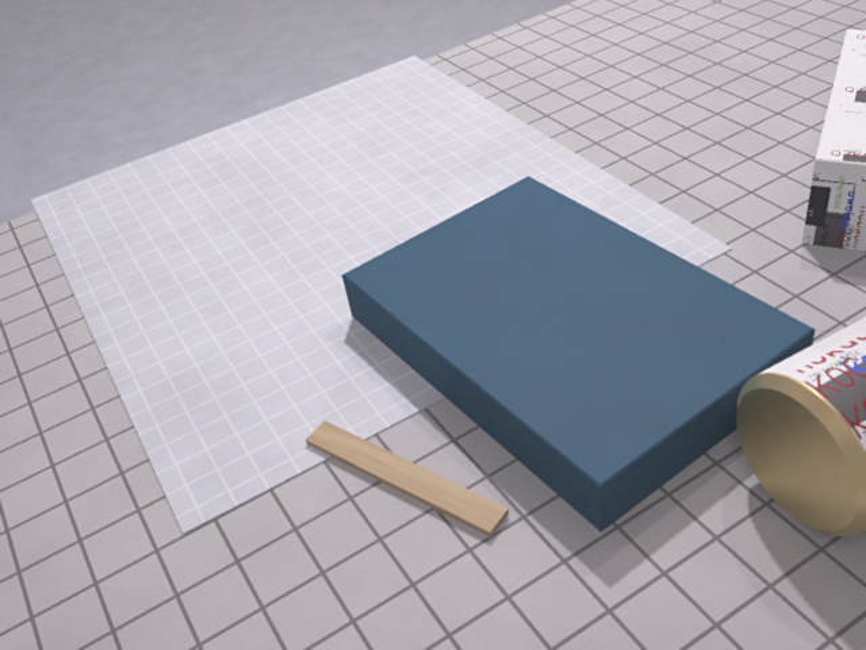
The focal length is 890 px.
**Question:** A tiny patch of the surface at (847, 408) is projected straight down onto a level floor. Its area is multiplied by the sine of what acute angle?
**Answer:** Approximately 71°.

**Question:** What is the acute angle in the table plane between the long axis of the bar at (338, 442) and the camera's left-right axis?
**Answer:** Approximately 36°.

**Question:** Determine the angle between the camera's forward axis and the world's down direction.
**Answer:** Approximately 50°.

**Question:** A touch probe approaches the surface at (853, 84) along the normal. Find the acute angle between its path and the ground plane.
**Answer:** Approximately 90°.

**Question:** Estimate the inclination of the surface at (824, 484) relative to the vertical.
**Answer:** Approximately 0°.

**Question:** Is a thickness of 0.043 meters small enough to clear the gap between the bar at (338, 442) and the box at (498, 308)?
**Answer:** No.

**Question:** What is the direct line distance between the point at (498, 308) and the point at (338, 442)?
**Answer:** Approximately 0.097 meters.

